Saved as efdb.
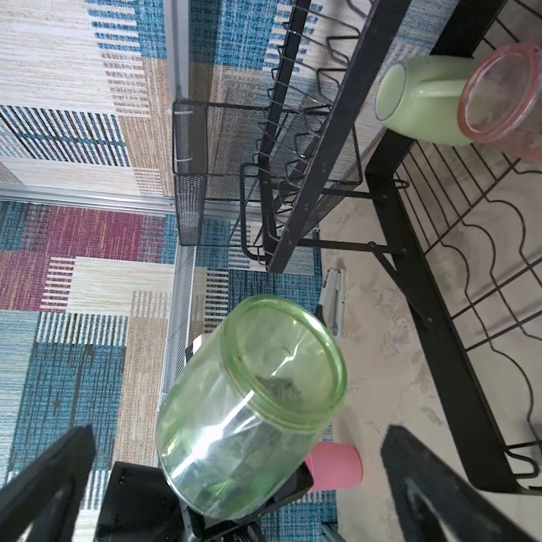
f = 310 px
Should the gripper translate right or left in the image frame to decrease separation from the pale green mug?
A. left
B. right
B.
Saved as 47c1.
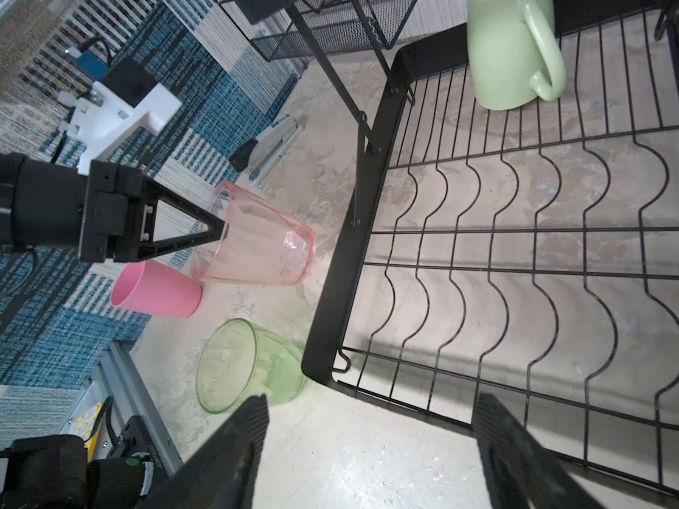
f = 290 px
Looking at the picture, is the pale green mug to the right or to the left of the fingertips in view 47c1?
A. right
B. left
A.
